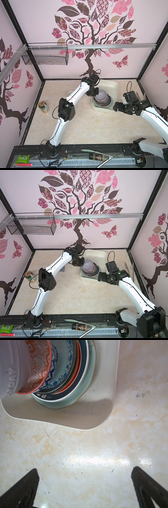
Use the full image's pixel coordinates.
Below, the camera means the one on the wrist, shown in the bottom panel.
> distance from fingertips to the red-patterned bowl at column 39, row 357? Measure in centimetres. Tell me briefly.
From the fingertips, the distance to the red-patterned bowl at column 39, row 357 comes to 16.9cm.
